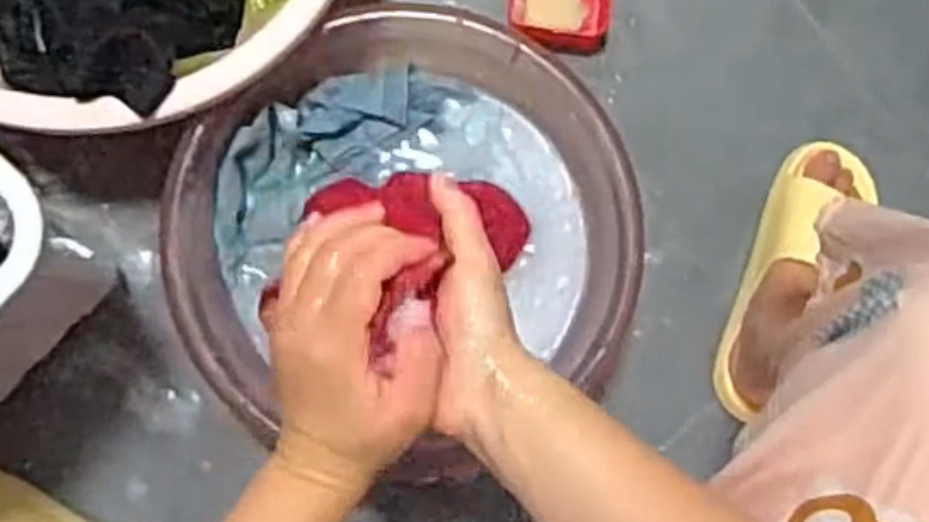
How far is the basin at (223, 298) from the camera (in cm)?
78.7
